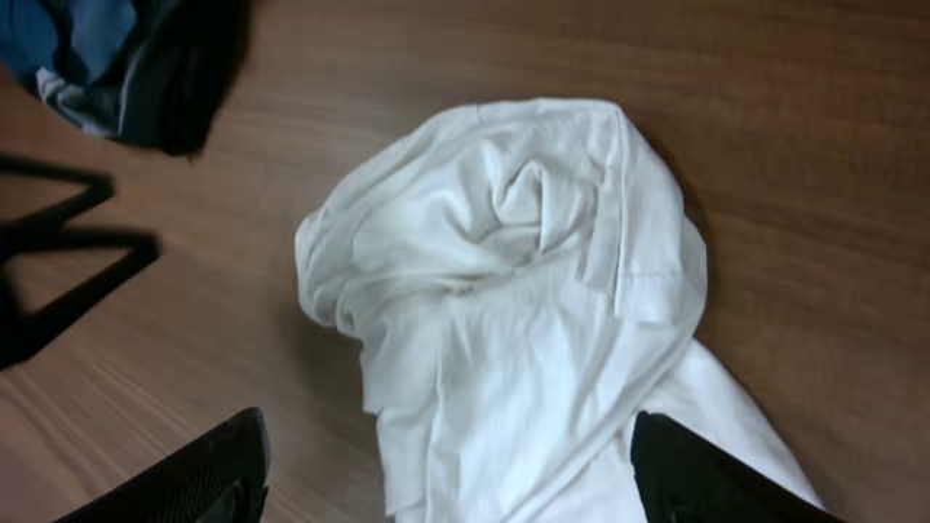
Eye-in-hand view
Input: What is the distance that the fingertips are from the white garment at pixel (x=502, y=256)? Answer in centimeters. Just the number.
Output: 18.5
